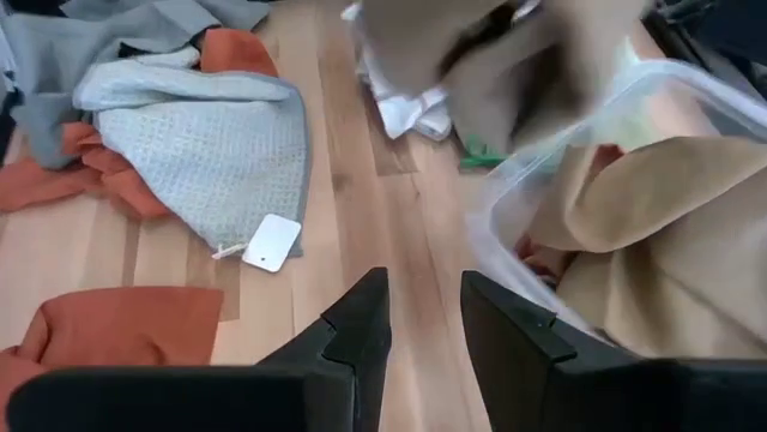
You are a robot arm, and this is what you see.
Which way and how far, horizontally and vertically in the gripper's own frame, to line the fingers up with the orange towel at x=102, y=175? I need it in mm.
245 millimetres left, 24 millimetres down.
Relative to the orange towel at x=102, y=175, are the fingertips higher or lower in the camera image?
Lower.
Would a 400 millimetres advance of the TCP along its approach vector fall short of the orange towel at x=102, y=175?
No.
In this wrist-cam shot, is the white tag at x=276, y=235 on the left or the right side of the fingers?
Left.
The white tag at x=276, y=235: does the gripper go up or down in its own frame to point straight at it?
Down.
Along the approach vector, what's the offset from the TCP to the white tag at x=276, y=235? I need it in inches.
8.6 inches.
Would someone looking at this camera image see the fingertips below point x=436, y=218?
Yes.
